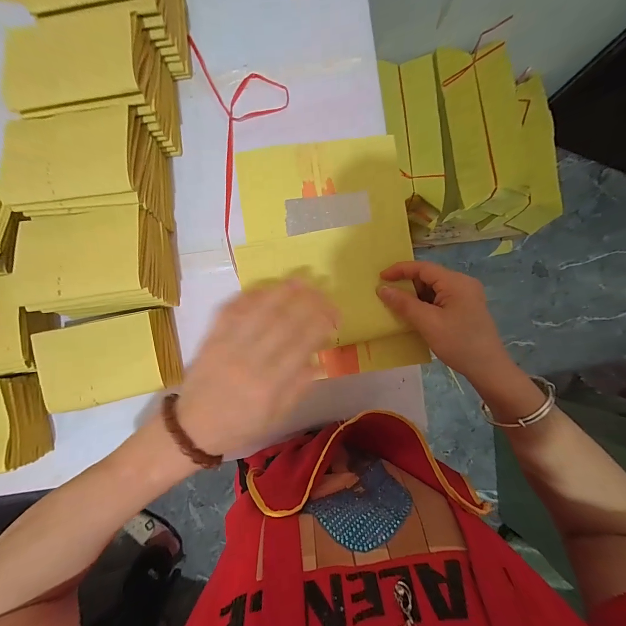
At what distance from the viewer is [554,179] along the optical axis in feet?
3.752

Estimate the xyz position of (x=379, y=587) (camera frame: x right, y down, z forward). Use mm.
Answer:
(39, 160, 177)

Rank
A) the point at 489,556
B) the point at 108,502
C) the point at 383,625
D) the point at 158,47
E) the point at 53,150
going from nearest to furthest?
the point at 383,625
the point at 489,556
the point at 108,502
the point at 53,150
the point at 158,47

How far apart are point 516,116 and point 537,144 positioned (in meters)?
0.132

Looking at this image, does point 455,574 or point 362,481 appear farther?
point 362,481

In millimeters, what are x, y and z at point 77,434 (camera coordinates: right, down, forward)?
(-489, 253, 630)

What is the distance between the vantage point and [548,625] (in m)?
0.160

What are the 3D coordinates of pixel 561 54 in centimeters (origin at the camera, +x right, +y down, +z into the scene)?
(92.8, -96.6, 113.1)

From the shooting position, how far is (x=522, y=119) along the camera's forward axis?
1.145 m

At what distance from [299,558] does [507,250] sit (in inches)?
63.65

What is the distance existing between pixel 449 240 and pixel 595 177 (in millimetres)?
835

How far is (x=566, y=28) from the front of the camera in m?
1.077

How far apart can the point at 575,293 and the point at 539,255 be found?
24.7cm

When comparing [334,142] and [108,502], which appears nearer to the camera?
[108,502]

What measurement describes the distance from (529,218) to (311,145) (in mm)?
1357

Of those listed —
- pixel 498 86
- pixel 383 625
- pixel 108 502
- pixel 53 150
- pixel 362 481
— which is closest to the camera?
pixel 383 625

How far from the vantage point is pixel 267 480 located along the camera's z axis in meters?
0.281

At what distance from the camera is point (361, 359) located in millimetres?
293

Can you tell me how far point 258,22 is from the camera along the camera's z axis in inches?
20.52

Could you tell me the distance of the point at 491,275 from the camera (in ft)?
4.745

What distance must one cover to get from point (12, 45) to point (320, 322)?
0.526m

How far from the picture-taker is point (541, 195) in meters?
1.186

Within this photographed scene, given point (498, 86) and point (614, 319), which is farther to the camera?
point (614, 319)
